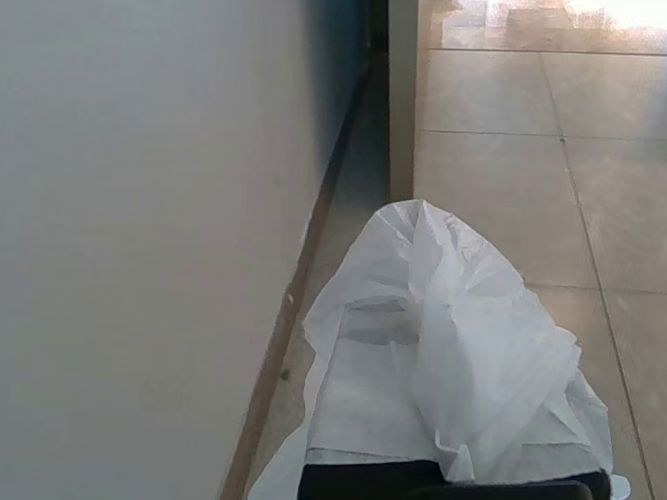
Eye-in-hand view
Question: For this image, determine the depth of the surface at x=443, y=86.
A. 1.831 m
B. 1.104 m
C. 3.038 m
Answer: A

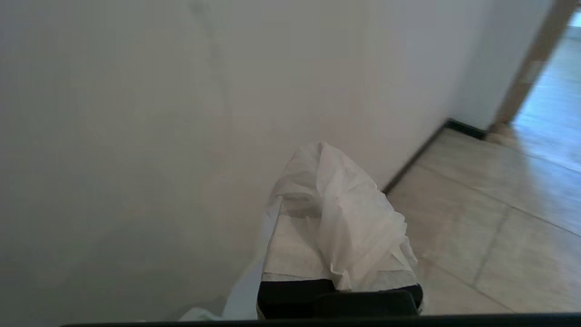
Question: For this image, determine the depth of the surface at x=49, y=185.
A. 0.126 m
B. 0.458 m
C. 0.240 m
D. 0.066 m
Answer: C

